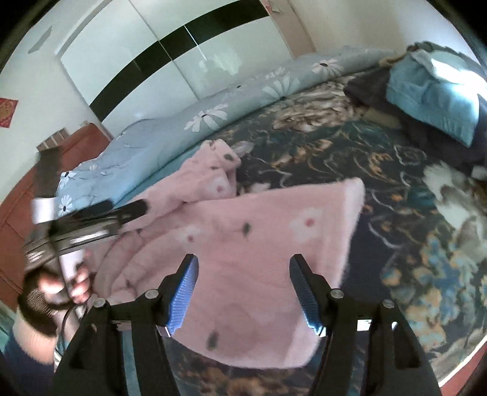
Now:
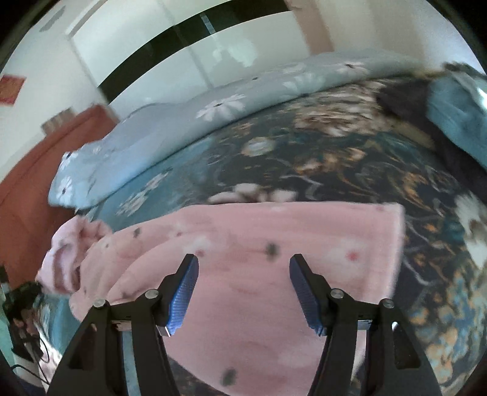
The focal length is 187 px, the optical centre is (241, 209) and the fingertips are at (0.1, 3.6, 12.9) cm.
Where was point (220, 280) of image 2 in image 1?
[207, 258]
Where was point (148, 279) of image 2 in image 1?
[150, 267]
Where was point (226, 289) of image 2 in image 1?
[209, 265]
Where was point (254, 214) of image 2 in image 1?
[231, 203]
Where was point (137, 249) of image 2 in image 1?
[139, 242]
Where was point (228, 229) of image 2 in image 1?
[212, 217]
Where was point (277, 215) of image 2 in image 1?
[250, 202]
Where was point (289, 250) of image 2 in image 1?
[258, 227]
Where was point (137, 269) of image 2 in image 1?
[137, 259]
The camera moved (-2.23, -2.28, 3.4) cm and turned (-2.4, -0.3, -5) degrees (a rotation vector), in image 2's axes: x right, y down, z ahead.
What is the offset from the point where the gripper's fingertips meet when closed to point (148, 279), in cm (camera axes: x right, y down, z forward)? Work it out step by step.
Match in image 1: (150, 267)
Lens distortion: too large to triangulate
Depth ≈ 18.0 cm
Right of the camera ≈ -10.4 cm
Down from the camera ≈ 7.8 cm
Offset = (right, down, depth) − fingertips = (-10.4, 7.8, 18.0) − (0.1, 3.6, 12.9) = (-10.5, 4.2, 5.1) cm
Would closing now pinch that exact spot? no
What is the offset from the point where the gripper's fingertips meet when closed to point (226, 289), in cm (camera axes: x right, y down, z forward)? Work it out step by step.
Match in image 1: (209, 265)
Lens distortion: too large to triangulate
Depth ≈ 14.2 cm
Right of the camera ≈ -1.2 cm
Down from the camera ≈ 6.5 cm
Offset = (right, down, depth) − fingertips = (-1.2, 6.5, 14.2) − (0.1, 3.6, 12.9) = (-1.3, 2.9, 1.3) cm
Would closing now pinch that exact spot? no
